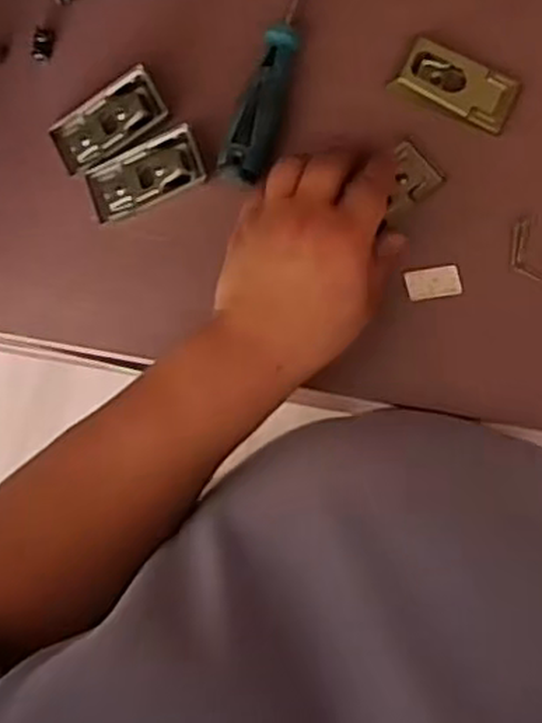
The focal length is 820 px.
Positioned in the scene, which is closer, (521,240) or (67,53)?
(521,240)

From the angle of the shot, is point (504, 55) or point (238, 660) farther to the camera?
point (504, 55)

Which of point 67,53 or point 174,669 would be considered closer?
point 174,669

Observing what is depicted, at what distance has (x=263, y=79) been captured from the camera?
1.731 ft

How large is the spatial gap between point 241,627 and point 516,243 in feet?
1.024

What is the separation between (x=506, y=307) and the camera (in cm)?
51.2

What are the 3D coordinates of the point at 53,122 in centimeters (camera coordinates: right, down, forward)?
(-15.3, -16.9, 58.1)

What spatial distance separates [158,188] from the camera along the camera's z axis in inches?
21.70

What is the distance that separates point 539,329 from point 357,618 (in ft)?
0.869

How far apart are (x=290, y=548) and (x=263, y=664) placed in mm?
75

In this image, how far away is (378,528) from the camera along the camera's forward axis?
14.66 inches

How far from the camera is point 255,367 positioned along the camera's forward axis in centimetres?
44.9

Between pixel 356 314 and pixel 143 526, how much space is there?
0.166 meters

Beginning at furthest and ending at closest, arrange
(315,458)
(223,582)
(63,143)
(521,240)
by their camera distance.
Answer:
(63,143)
(521,240)
(315,458)
(223,582)

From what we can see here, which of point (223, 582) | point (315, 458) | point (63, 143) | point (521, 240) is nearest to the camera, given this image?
point (223, 582)

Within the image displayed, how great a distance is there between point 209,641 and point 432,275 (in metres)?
0.291

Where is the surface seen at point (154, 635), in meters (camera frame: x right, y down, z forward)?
(-0.044, 0.104, 0.321)

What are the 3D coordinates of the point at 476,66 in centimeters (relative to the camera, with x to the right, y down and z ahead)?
(13.5, -19.4, 51.9)

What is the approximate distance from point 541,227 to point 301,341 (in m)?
0.181

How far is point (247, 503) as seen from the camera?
1.402 feet

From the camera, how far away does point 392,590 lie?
1.077 ft

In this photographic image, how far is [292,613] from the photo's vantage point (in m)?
0.323

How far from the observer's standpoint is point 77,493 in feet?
1.391
